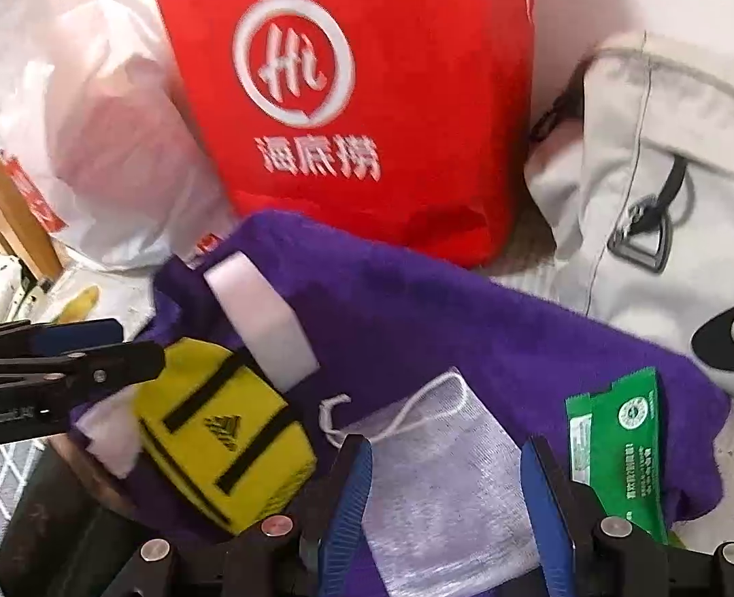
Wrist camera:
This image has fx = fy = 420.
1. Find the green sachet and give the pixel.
column 622, row 455
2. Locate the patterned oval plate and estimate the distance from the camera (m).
I can't tell, because I don't see any patterned oval plate.
